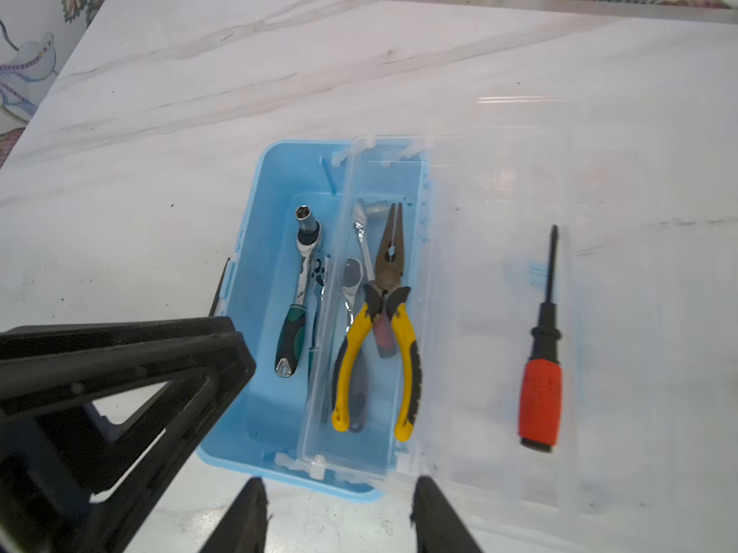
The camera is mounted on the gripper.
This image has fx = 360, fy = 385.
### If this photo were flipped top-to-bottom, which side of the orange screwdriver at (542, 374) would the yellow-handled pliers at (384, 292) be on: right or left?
left

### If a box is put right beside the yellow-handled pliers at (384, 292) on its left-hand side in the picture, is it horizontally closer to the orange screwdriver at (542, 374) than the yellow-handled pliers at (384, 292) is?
no

